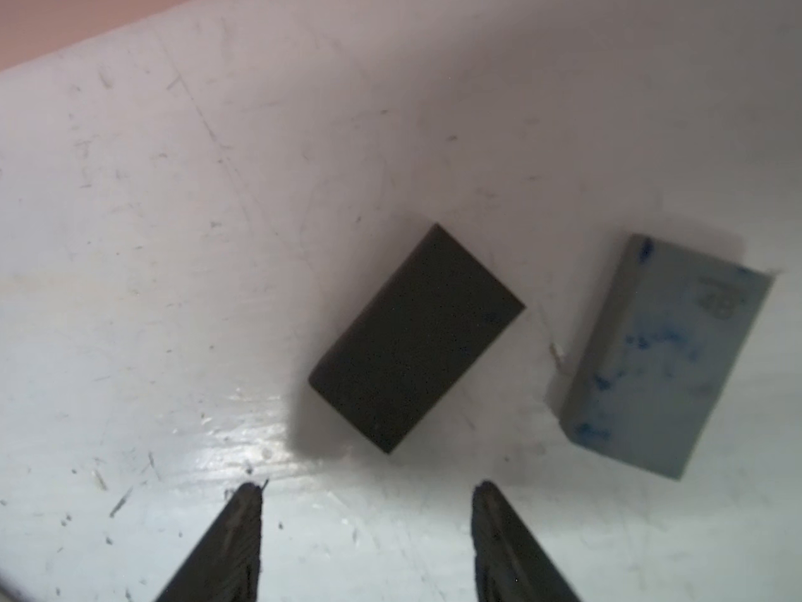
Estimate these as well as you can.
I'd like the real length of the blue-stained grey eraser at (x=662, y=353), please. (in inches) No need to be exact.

approximately 2 inches

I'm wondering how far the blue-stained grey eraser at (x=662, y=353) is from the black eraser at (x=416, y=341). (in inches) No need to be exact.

approximately 2 inches

